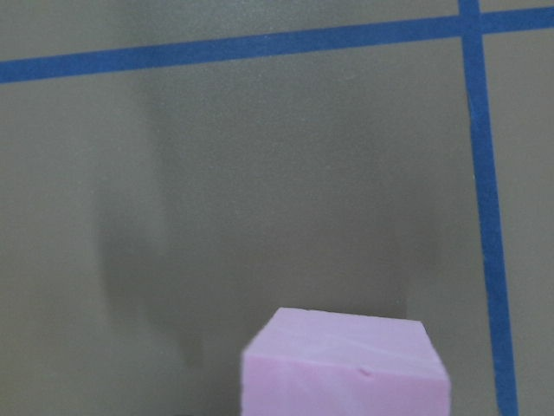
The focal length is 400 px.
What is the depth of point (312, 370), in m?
0.12
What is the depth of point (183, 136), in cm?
18.4
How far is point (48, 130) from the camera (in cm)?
18.3
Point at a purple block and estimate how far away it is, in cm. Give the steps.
Pixel: (316, 363)
Edges: (242, 361), (441, 361)
Apparent size = 441 - 242 = 199 px
Actual size ~ 6.4 cm
Distance = focal length * actual size / apparent size = 400 * 6.4 / 199 = 12.9 cm
